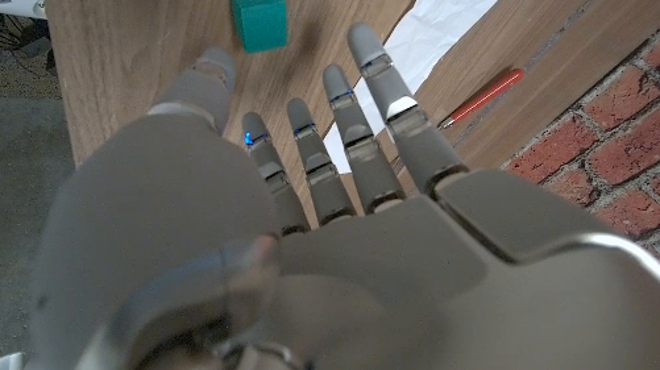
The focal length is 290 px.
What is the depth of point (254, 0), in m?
0.155
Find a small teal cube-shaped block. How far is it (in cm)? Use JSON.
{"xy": [258, 1], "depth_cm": 15.4}
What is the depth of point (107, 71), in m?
0.171
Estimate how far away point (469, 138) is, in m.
0.463
